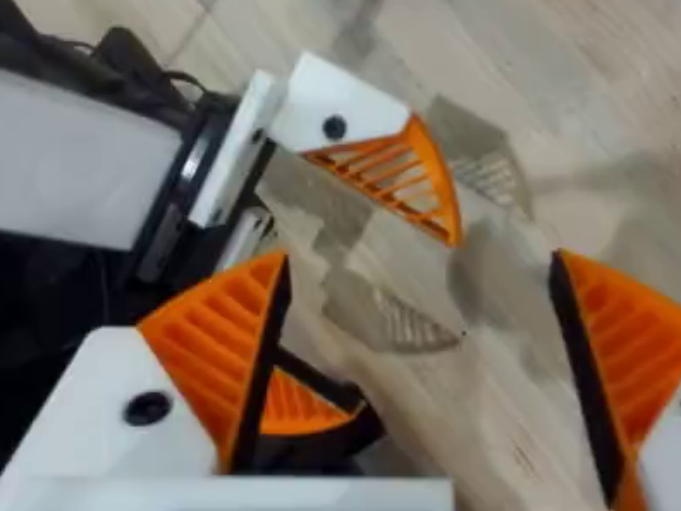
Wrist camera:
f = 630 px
How far does point (x=62, y=227) lie from the point of view of this shot, in cm? Roughly is fine.
28
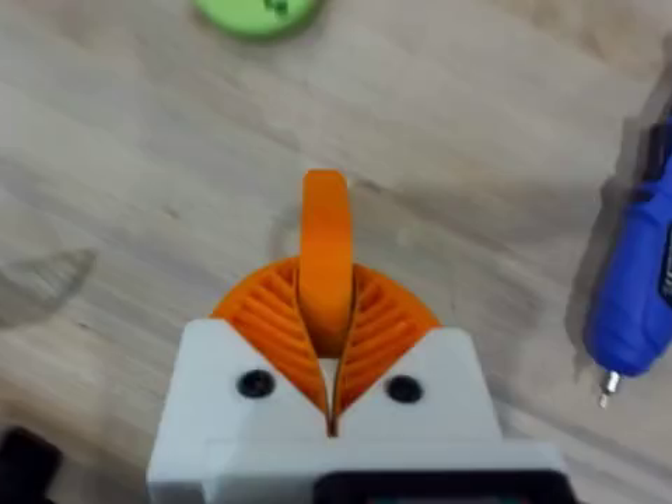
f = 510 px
How far does point (x=189, y=384) lie from the point of view of this shot, in cm? Roughly is fine.
14
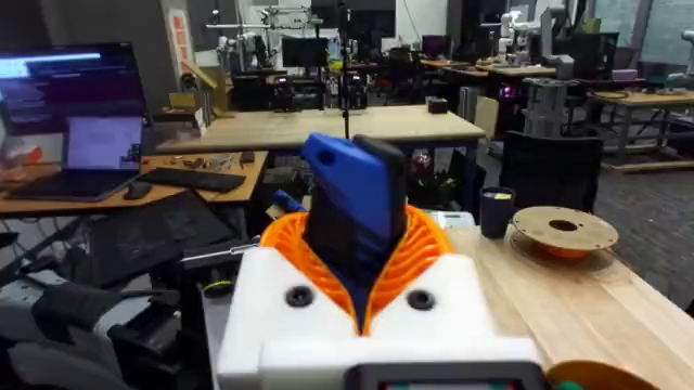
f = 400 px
How far does point (x=26, y=169) lie from the point of view of this shot, in cm? Roughly is fine.
128
